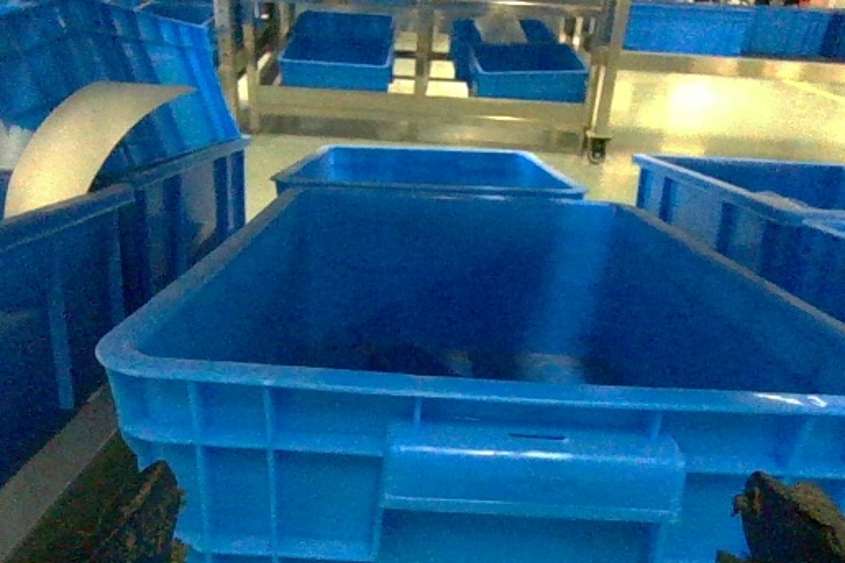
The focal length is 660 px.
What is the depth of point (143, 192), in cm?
64.3
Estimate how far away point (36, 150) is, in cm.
57.1
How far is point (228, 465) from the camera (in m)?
0.240
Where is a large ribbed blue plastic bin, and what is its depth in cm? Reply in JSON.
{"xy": [424, 169], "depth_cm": 103.6}
